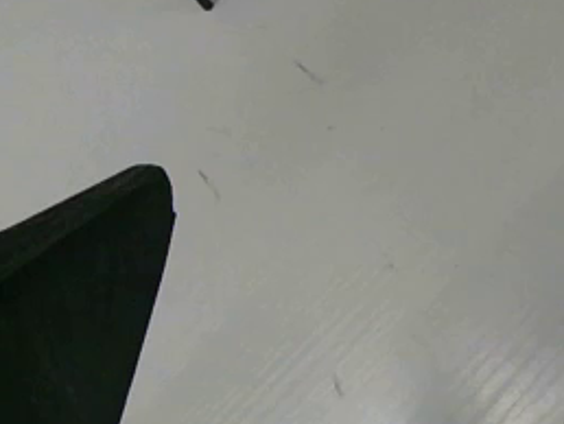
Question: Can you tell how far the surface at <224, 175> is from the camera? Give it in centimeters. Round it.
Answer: 38 cm

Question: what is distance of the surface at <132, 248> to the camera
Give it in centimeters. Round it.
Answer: 14 cm

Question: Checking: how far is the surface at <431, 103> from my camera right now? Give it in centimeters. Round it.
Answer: 36 cm

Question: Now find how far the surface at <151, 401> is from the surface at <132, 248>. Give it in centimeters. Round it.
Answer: 24 cm

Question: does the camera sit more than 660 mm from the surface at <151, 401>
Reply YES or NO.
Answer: NO

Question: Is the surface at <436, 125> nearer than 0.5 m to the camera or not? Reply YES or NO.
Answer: YES

